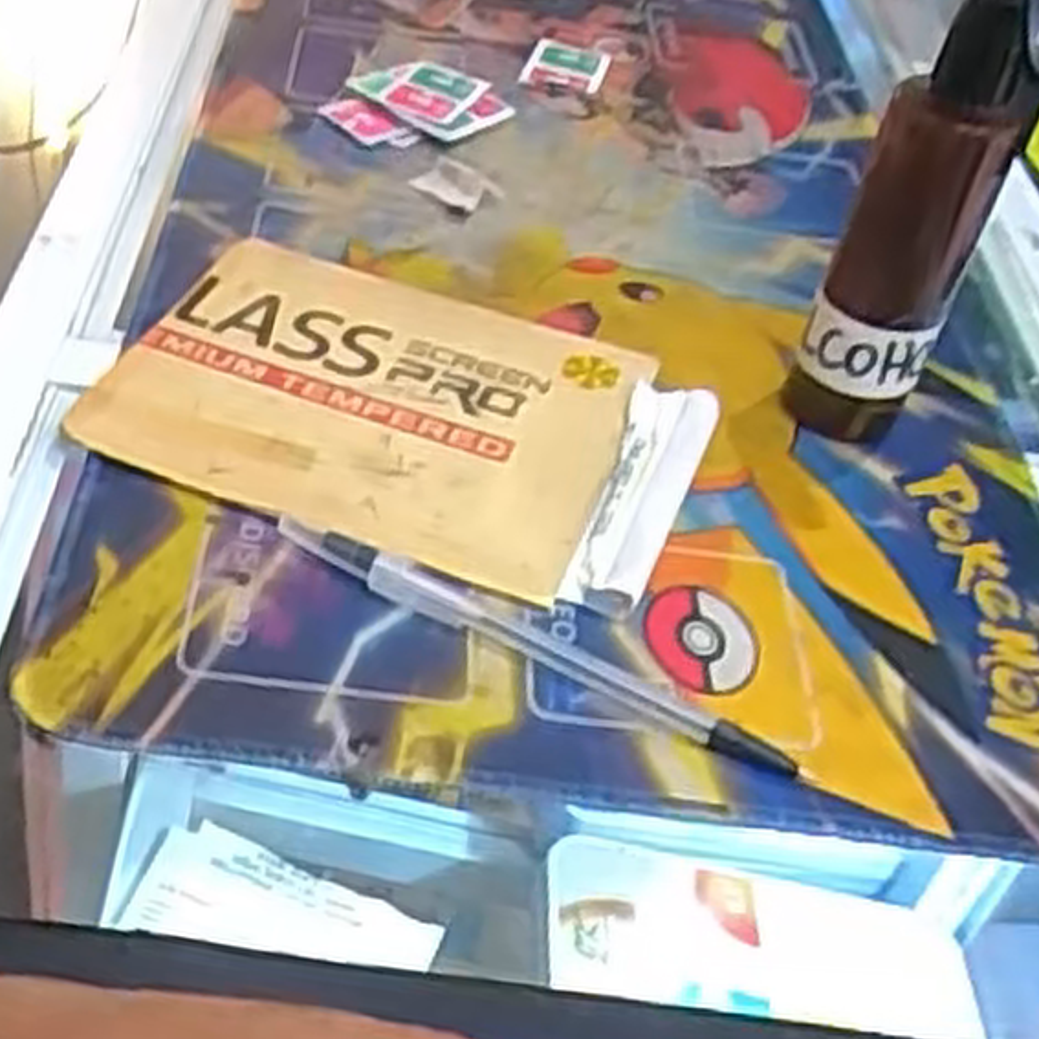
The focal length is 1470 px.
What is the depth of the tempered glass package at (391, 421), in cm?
46.3
